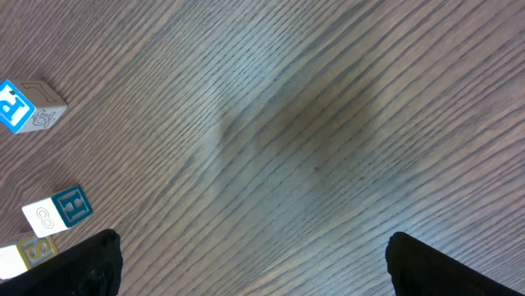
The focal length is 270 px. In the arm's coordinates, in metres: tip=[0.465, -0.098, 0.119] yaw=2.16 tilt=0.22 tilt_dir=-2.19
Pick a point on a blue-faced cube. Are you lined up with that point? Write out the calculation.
Blue-faced cube: at (34, 106)
Spot straight below the gripper: (273, 156)
Offset right in the image ≈ -0.185 m
Offset up in the image ≈ 0.040 m
Image right, in the arm's axes = (cos(yaw), sin(yaw)) = (cos(2.16), sin(2.16)) = (-0.556, 0.831)
Image up, in the arm's axes = (-sin(yaw), cos(yaw)) = (-0.831, -0.556)
Move = offset right * image right + offset up * image up = -0.185 * (-0.556, 0.831) + 0.040 * (-0.831, -0.556) = (0.070, -0.176) m
Target = tip + move = (0.465, -0.098) + (0.070, -0.176) = (0.535, -0.274) m
Length of the move = sqrt(0.070^2 + (-0.176)^2) = 0.189 m
Lined up (within 0.02 m)? 0.189 >= 0.02, so no
